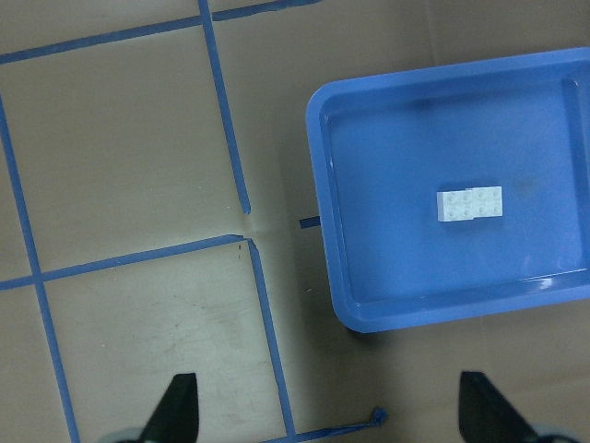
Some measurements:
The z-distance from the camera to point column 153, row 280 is 47.7cm.
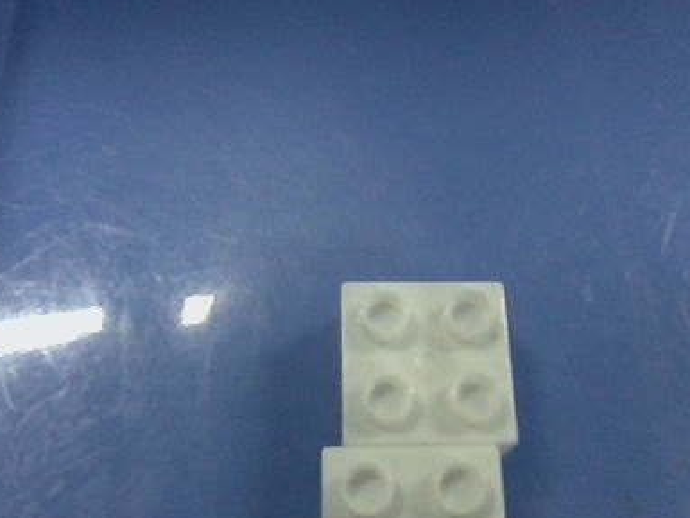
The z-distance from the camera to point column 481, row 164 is 19.8cm.
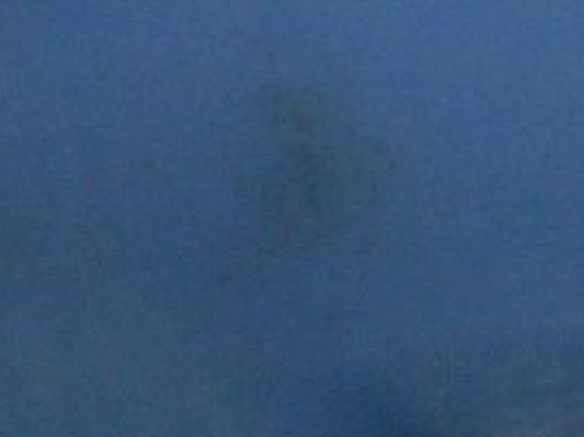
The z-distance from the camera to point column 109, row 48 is 17.1cm.
